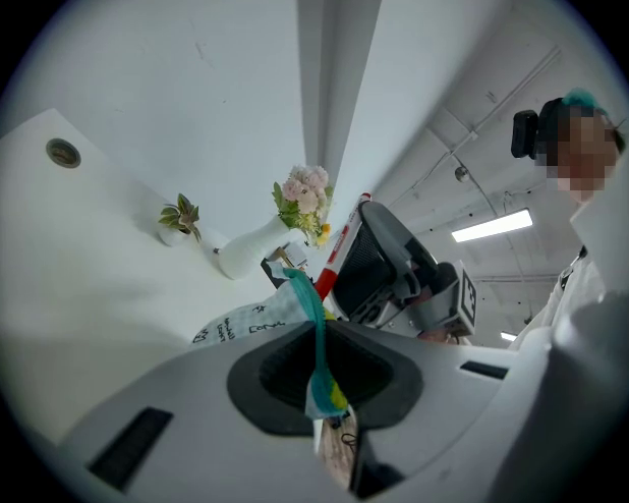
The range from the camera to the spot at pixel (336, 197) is 144.2 centimeters.
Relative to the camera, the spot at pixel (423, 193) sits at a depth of 242.3 centimeters.
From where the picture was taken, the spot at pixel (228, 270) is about 36.1 centimeters away.
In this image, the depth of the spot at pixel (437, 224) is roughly 263.8 centimeters.
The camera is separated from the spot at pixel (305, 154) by 81.4 centimeters.
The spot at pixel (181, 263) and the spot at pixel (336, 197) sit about 140.3 centimeters from each other.
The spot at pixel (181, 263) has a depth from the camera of 24.1 centimeters.
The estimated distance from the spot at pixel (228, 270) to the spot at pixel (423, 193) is 328.2 centimeters.
